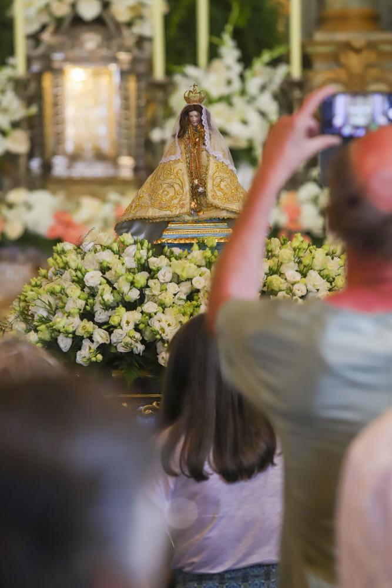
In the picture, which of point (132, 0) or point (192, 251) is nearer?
point (192, 251)

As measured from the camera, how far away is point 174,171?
712cm

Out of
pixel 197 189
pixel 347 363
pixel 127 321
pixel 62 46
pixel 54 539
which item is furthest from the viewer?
pixel 62 46

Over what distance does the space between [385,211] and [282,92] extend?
34.6ft

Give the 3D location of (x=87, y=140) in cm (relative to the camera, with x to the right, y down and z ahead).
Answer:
(-74, -105, 1274)

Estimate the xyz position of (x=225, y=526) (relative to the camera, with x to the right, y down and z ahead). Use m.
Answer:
(0.07, 0.51, 4.07)

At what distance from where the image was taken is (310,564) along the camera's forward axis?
8.65 feet

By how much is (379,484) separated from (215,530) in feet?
6.53

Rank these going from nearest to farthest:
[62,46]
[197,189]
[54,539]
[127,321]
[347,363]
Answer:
[54,539]
[347,363]
[127,321]
[197,189]
[62,46]

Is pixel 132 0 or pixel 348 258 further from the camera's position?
pixel 132 0

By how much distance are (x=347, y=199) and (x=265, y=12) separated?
1081 centimetres

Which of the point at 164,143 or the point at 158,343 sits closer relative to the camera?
the point at 158,343

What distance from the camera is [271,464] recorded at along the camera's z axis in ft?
13.5

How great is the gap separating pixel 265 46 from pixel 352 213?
10.8 m

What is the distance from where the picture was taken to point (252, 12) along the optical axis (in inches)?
520

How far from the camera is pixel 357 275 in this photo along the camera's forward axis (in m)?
2.61

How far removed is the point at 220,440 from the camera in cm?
391

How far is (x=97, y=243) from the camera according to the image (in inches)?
226

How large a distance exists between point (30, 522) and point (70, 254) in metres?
3.78

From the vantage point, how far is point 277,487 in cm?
416

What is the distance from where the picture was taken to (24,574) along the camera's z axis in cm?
184

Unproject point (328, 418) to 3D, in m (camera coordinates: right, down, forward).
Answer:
(0.18, 0.17, 2.49)

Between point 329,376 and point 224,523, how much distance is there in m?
1.68
